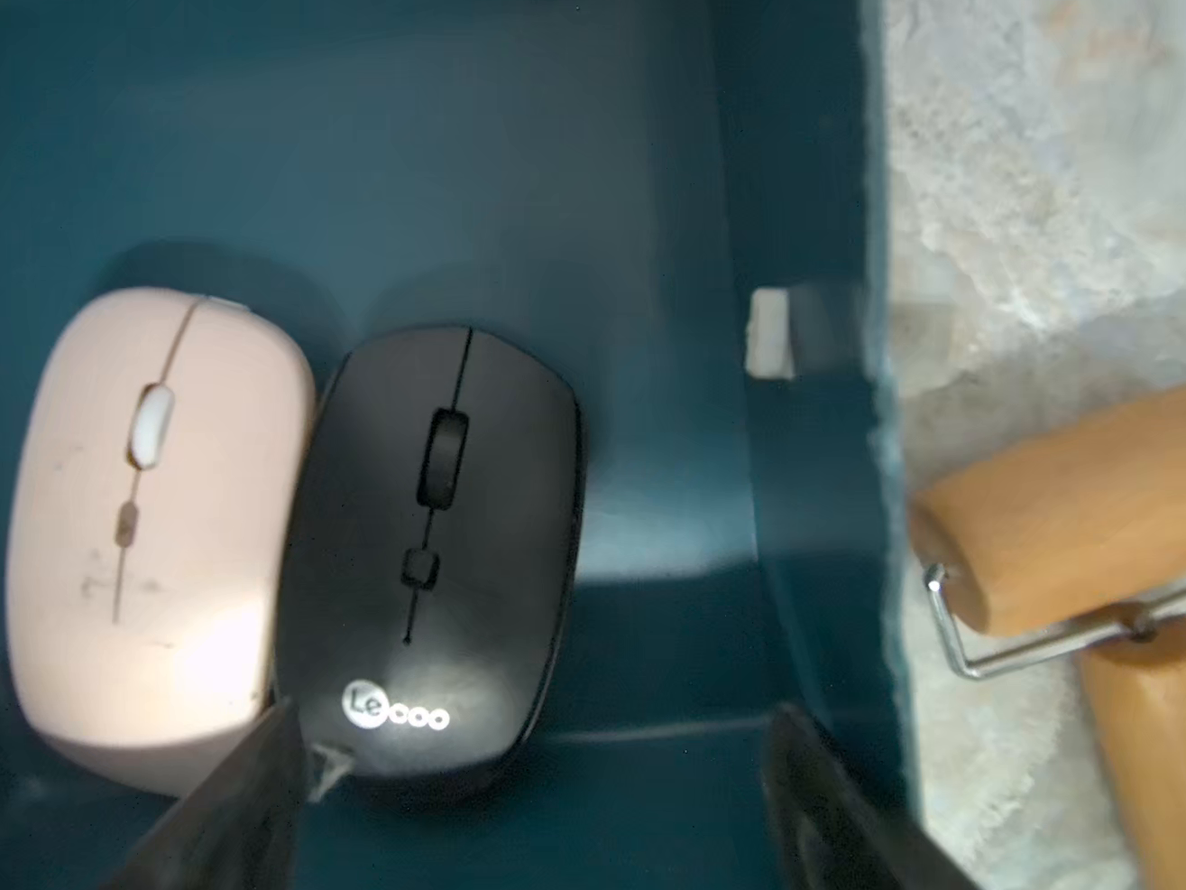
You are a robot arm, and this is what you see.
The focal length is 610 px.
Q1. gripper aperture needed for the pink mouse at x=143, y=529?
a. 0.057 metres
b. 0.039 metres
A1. a

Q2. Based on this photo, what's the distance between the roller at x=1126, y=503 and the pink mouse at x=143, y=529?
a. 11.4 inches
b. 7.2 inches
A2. b

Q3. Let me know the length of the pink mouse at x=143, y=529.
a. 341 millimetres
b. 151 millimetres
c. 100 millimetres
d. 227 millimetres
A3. c

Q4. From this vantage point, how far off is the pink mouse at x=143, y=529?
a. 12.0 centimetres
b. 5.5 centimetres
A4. a

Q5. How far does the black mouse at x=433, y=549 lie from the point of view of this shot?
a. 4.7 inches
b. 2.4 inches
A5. a

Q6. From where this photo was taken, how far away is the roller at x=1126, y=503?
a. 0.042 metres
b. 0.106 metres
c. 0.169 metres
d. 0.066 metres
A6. b

